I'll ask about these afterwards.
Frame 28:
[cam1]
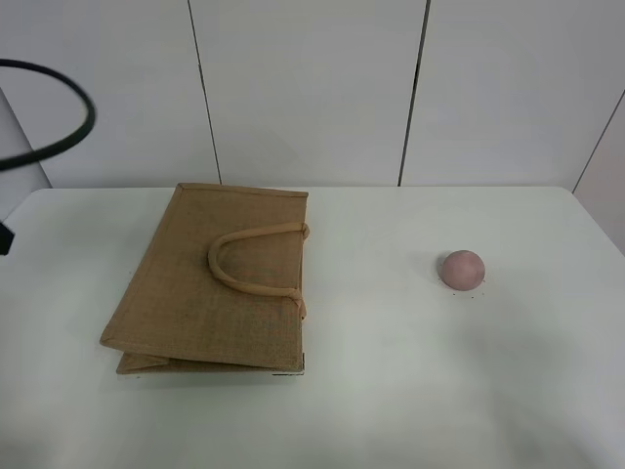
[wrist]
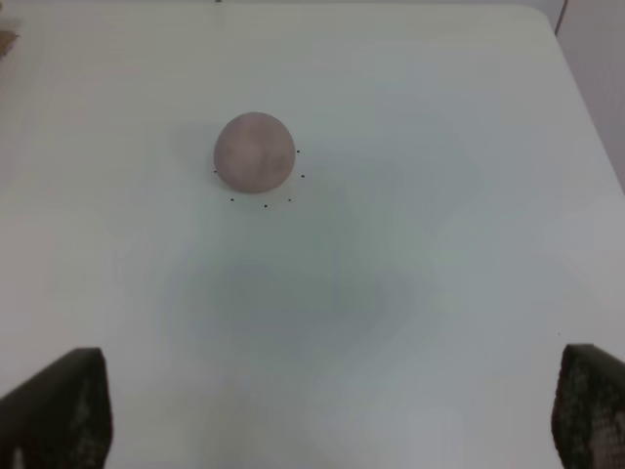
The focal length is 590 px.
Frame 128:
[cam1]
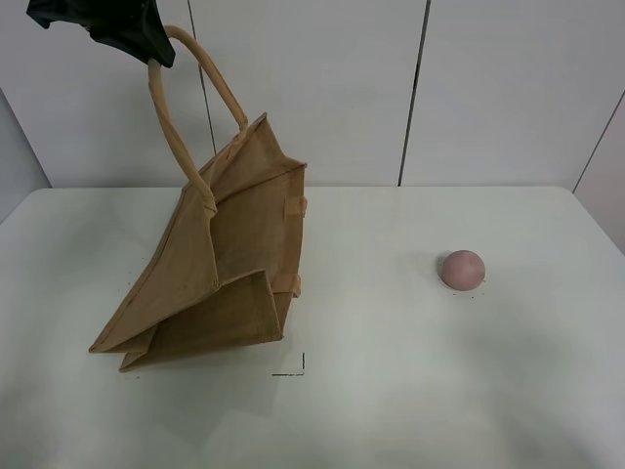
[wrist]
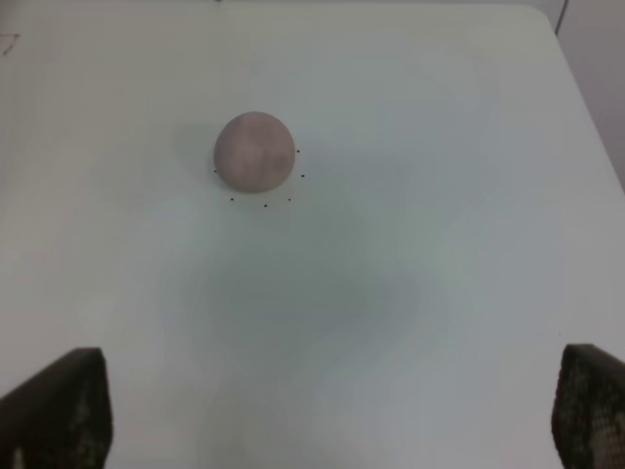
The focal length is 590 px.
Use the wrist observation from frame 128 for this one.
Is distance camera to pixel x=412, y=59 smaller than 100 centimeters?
yes

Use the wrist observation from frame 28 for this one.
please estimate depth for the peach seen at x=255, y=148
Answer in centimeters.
about 46.2 centimeters

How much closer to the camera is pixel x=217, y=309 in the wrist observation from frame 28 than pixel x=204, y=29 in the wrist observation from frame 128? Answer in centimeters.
22.4 centimeters

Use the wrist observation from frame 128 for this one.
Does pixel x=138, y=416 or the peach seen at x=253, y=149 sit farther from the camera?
the peach seen at x=253, y=149

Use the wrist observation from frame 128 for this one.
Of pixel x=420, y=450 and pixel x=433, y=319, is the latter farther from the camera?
yes

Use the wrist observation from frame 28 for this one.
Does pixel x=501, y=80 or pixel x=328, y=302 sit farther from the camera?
pixel x=501, y=80

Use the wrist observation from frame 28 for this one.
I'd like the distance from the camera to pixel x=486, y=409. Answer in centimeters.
about 38.2 centimeters

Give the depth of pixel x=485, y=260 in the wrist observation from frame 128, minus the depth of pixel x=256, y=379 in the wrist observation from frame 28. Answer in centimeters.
7.1 centimeters

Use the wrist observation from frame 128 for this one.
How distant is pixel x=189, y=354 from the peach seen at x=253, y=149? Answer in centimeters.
about 16.4 centimeters

